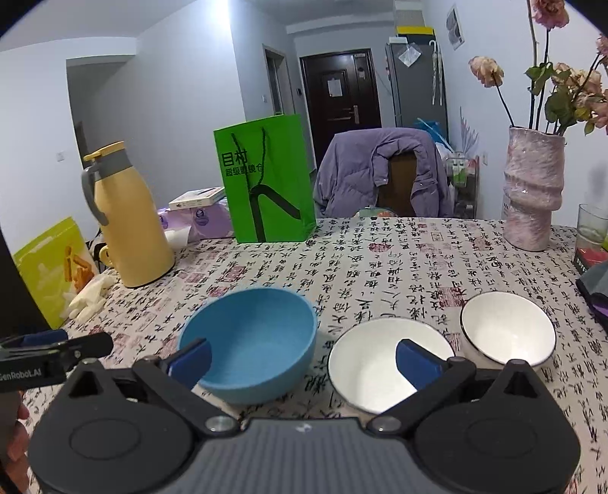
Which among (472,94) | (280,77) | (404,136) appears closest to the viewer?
(404,136)

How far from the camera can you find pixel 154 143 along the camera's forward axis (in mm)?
2793

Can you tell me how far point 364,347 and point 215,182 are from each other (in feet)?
9.968

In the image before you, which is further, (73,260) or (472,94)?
(472,94)

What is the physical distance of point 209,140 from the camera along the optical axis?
2.652m

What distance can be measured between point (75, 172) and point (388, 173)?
2772 mm

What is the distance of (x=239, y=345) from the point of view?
338 mm

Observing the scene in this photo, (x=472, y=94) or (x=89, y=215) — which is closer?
(x=472, y=94)

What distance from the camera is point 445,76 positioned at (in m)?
2.042

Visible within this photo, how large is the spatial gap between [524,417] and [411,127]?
3.100 m

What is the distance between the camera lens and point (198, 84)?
2.325 m

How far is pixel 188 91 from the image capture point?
7.796 ft

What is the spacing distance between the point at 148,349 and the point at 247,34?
340.2 cm

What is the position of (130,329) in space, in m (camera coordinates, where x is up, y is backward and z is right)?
(-0.096, -0.422, -0.305)

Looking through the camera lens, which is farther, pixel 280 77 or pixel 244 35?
pixel 280 77

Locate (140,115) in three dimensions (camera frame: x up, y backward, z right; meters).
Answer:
(1.937, -2.623, -2.001)

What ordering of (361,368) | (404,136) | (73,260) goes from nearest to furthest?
1. (361,368)
2. (73,260)
3. (404,136)

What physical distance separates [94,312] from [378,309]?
0.561m

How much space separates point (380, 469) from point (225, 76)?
309.0cm

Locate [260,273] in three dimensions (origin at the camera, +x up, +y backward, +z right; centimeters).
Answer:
(0.2, -52.0, -8.3)

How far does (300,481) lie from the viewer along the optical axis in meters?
0.039

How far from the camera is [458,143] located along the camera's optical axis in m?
2.037

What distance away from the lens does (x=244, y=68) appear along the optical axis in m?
2.321
